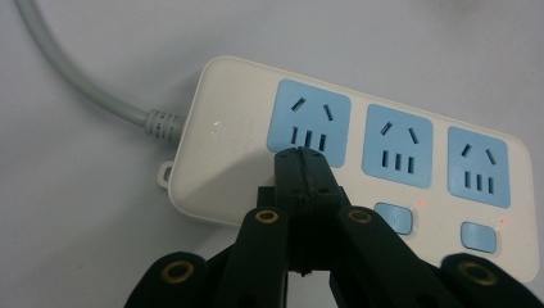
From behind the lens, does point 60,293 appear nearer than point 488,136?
Yes

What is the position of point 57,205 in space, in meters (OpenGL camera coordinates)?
(-0.096, -0.023, -0.123)

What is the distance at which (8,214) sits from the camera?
0.119 meters

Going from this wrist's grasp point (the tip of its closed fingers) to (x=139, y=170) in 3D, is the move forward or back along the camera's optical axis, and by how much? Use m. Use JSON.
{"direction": "forward", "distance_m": 0.018}

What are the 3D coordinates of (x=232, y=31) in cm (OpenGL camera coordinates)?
(-2.3, 7.0, -15.9)

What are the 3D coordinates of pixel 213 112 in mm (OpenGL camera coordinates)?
(-24, 17, -113)

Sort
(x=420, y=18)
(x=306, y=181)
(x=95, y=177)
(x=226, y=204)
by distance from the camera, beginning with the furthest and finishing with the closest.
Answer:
(x=420, y=18) → (x=95, y=177) → (x=226, y=204) → (x=306, y=181)

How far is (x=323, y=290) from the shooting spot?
13.4cm

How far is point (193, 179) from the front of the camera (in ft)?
0.346

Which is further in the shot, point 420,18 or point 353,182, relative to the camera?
point 420,18

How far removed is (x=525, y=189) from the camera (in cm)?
13.3

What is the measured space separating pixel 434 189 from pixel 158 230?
126 millimetres

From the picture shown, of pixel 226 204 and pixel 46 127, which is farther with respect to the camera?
pixel 46 127

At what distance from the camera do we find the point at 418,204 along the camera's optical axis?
0.395ft

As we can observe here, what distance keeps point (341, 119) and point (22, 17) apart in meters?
0.165

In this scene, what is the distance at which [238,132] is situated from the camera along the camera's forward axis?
113 mm

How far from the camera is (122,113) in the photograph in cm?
12.1

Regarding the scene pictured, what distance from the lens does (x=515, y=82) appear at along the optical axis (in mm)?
190

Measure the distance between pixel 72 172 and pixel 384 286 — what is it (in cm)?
13.7

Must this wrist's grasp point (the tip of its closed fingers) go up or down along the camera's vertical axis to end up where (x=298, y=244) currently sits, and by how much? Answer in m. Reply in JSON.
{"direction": "down", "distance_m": 0.017}

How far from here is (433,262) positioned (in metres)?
0.116

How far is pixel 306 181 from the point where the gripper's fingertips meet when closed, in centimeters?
3.3

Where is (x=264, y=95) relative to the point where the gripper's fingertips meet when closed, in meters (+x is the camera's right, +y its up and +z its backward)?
(-0.013, 0.032, -0.006)

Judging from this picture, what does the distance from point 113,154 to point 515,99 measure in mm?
248

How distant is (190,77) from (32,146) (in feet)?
0.259

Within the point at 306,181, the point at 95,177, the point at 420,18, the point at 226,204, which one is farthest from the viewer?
the point at 420,18

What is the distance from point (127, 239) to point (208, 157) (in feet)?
0.187
